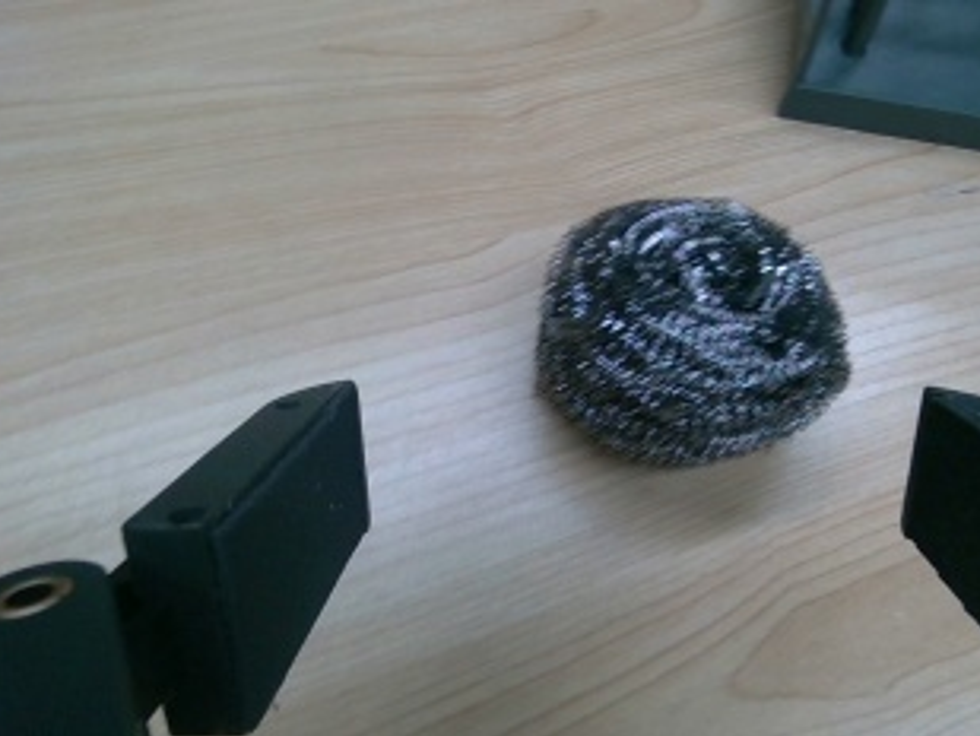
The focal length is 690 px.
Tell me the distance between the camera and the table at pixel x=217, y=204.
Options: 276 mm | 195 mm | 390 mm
195 mm

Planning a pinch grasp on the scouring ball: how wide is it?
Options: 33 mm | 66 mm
66 mm

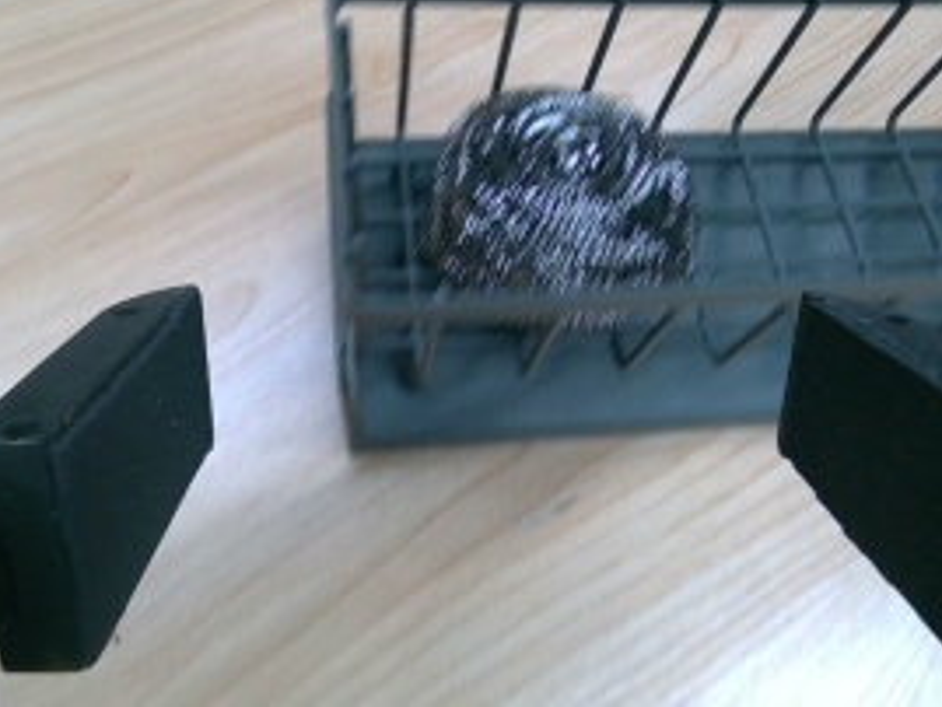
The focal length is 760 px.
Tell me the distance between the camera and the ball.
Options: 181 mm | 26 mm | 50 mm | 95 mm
181 mm

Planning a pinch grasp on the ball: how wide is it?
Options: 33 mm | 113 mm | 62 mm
62 mm

